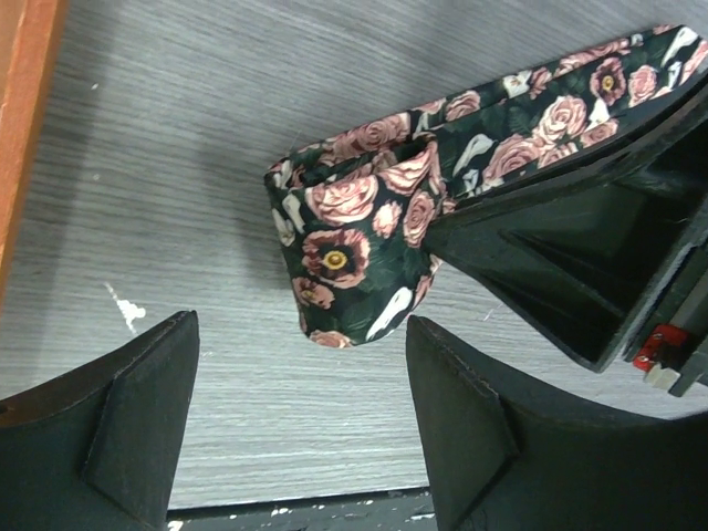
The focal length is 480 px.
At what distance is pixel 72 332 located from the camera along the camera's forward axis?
170 millimetres

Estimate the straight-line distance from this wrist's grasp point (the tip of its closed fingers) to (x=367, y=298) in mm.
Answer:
28

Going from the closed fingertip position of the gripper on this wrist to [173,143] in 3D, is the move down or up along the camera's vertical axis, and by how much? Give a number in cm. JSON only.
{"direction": "up", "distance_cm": 6.3}

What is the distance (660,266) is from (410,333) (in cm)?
6.9

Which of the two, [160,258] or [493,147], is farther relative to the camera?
[493,147]

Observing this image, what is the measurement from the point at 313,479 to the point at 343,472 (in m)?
0.018

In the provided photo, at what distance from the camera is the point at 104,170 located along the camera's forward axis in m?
0.159

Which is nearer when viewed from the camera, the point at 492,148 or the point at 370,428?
the point at 492,148

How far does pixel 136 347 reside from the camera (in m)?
0.108

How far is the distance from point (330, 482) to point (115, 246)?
17.5 centimetres

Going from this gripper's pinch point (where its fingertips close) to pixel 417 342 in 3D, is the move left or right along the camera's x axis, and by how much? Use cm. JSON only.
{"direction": "right", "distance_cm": 3.4}

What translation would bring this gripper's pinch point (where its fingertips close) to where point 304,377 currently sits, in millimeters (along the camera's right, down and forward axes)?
(-7, 36, 82)

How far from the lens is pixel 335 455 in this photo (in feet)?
0.846

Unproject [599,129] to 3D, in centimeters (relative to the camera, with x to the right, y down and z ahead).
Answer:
(12.8, -7.1, 26.3)

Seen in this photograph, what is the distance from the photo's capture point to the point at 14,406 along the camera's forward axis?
0.234 ft

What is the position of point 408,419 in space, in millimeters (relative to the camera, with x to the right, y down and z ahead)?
(31, 88, 277)

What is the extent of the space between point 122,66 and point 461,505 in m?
0.161

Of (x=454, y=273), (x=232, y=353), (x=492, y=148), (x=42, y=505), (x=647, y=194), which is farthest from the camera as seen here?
(x=454, y=273)

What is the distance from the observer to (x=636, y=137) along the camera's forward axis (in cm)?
16.0

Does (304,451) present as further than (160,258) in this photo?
Yes

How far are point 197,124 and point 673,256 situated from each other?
0.502 feet

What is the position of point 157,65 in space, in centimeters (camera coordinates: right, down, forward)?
(-6.7, -6.8, 15.7)

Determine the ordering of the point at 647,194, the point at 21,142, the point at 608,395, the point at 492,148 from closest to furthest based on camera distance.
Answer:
the point at 21,142, the point at 647,194, the point at 492,148, the point at 608,395

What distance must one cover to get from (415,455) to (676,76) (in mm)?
254

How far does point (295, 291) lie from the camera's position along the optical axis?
173 millimetres

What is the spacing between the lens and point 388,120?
0.206 m

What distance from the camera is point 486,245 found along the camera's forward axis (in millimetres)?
178
